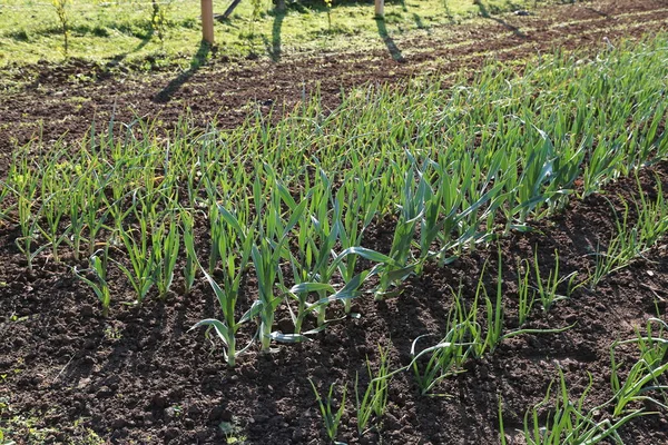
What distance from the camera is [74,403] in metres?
2.18

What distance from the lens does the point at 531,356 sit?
257 cm

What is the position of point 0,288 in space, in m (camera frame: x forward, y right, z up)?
(2.69, -1.21, -0.24)

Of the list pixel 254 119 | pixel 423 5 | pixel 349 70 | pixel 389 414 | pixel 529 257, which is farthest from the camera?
pixel 423 5

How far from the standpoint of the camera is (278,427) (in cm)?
217

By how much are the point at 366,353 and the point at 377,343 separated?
63 millimetres

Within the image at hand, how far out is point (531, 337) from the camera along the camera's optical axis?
2.63 m

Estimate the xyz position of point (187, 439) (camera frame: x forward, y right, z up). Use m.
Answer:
(2.10, -0.41, -0.61)

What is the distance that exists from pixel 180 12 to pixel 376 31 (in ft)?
6.16

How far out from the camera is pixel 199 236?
10.3 feet

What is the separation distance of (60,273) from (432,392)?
1.47 m

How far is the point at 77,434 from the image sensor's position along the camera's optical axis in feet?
6.86

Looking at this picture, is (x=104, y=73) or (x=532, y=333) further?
(x=104, y=73)

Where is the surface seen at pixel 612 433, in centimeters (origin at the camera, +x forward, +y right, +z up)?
(216, 81, -61)

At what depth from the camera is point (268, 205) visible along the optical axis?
2.69 m

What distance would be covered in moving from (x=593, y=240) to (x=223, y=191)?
1.65 m

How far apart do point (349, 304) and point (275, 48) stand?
4.11m

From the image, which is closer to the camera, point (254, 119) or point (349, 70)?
point (254, 119)

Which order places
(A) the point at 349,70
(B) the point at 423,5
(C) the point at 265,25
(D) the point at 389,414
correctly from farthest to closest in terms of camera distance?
1. (B) the point at 423,5
2. (C) the point at 265,25
3. (A) the point at 349,70
4. (D) the point at 389,414

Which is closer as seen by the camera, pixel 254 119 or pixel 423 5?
pixel 254 119

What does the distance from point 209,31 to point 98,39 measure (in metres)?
0.88

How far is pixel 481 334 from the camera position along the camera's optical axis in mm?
2660

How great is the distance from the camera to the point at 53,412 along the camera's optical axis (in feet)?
7.09
